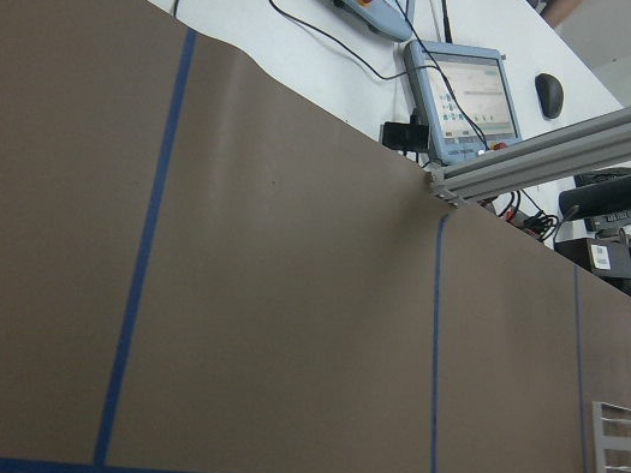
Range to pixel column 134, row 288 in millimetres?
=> Pixel column 134, row 288 lies at roughly 454 mm from the camera.
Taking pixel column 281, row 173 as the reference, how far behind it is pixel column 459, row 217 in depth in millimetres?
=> Relative to pixel column 281, row 173, pixel column 459, row 217 is further back by 210 mm.
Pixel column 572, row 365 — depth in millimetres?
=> Pixel column 572, row 365 lies at roughly 942 mm from the camera.
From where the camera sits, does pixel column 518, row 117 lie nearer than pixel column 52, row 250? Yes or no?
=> no
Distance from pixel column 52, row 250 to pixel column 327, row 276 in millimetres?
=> Between pixel column 327, row 276 and pixel column 52, row 250, the distance is 282 mm.
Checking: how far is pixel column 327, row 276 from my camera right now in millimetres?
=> Relative to the camera, pixel column 327, row 276 sits at a depth of 601 mm.
